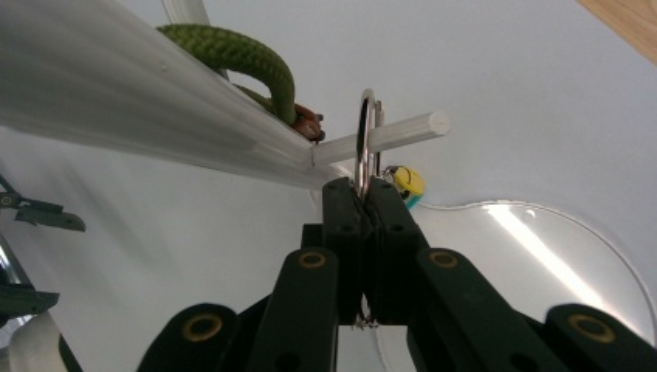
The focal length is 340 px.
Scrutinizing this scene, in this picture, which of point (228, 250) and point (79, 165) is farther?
point (79, 165)

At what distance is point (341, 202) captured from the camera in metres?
0.094

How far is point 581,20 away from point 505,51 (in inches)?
2.02

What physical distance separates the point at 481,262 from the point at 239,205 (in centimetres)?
18.8

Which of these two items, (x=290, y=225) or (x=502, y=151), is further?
(x=290, y=225)

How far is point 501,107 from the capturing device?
239mm

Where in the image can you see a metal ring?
[364, 143]

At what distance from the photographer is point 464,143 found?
24.3 centimetres

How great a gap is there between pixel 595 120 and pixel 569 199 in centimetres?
5.6

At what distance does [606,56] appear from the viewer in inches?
8.89

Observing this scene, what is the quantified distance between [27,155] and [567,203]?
1.576ft

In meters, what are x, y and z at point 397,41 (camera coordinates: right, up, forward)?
(0.054, 0.111, 0.259)

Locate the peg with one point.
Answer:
[388,134]

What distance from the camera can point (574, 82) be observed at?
229mm

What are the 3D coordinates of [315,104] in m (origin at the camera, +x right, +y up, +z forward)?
(-0.010, 0.065, 0.270)

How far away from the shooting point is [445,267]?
6.9 cm

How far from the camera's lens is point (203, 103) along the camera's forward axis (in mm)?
57

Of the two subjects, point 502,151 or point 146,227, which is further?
point 146,227

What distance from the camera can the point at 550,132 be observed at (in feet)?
0.757
